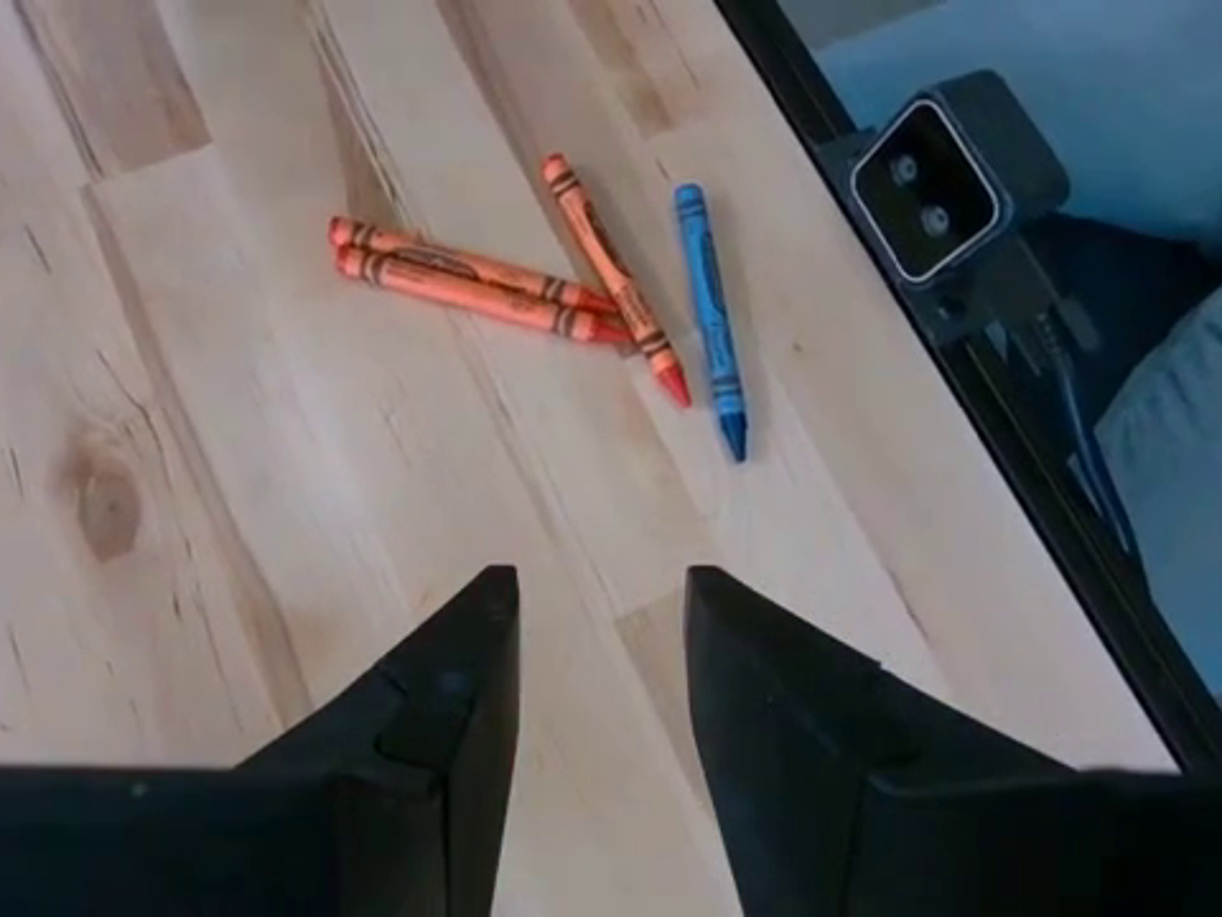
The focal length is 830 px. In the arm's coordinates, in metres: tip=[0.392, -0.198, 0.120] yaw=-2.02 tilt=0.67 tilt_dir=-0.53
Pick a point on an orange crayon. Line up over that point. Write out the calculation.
Orange crayon: at (380, 268)
Going straight down, the gripper lands at: (544, 676)
Error right in the picture ≈ -0.051 m
Error up in the picture ≈ 0.120 m
Picture right, in the arm's axes = (cos(yaw), sin(yaw)) = (cos(-2.02), sin(-2.02)) = (-0.434, -0.901)
Picture up, in the arm's axes = (-sin(yaw), cos(yaw)) = (0.901, -0.434)
Move = error right · picture right + error up · picture up = -0.051 · (-0.434, -0.901) + 0.120 · (0.901, -0.434) = (0.130, -0.006) m
Target = tip + move = (0.392, -0.198) + (0.130, -0.006) = (0.522, -0.204) m
Distance to move = √(0.130² + (-0.006)²) = 0.130 m
Lined up to begin with (within 0.02 m)? 0.130 ≥ 0.02, so no
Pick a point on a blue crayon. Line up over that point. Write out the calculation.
Blue crayon: at (691, 199)
Going straight down, the gripper lands at: (544, 676)
Error right in the picture ≈ 0.047 m
Error up in the picture ≈ 0.148 m
Picture right, in the arm's axes = (cos(yaw), sin(yaw)) = (cos(-2.02), sin(-2.02)) = (-0.434, -0.901)
Picture up, in the arm's axes = (-sin(yaw), cos(yaw)) = (0.901, -0.434)
Move = error right · picture right + error up · picture up = 0.047 · (-0.434, -0.901) + 0.148 · (0.901, -0.434) = (0.113, -0.107) m
Target = tip + move = (0.392, -0.198) + (0.113, -0.107) = (0.505, -0.305) m
Distance to move = √(0.113² + (-0.107)²) = 0.156 m
Lined up to begin with (within 0.02 m)? 0.156 ≥ 0.02, so no
